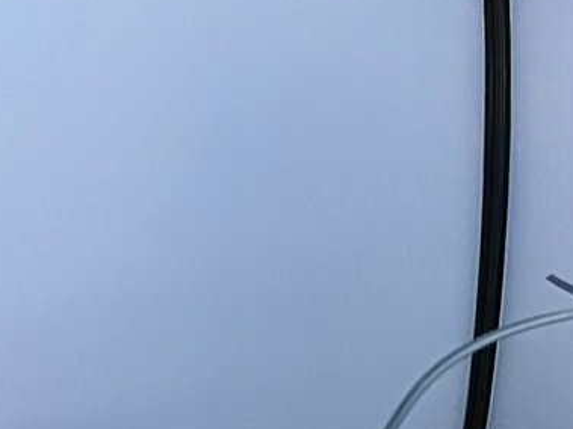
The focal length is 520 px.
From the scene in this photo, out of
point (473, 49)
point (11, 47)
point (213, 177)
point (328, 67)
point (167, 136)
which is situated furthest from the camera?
point (473, 49)

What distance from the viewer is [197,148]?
506 mm

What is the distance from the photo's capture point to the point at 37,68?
1.345 ft

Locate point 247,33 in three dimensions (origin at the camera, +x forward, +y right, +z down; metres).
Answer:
(0.516, -0.043, -0.187)

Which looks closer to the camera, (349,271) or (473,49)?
(349,271)

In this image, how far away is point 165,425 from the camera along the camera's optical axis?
517mm

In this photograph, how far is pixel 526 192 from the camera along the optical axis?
28.14 inches

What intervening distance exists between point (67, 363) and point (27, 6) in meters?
0.327

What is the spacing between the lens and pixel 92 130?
1.468 ft

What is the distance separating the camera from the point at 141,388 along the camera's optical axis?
0.500 metres

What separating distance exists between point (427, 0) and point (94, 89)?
0.451 m

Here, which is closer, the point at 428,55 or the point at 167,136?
the point at 167,136

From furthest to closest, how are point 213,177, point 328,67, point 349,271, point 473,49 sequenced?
1. point 473,49
2. point 349,271
3. point 328,67
4. point 213,177

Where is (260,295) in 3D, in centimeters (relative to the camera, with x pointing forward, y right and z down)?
(56.7, -2.9, 8.9)

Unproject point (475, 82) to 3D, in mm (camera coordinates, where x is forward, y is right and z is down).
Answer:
(721, 277, -200)

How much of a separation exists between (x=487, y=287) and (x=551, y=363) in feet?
0.518

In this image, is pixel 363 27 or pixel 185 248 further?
pixel 363 27

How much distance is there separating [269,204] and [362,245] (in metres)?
0.145

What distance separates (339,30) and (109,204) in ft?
1.059

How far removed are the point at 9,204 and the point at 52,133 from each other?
0.236 ft

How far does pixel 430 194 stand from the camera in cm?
69.3

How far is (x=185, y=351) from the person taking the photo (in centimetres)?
52.4

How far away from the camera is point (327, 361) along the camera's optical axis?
0.629m
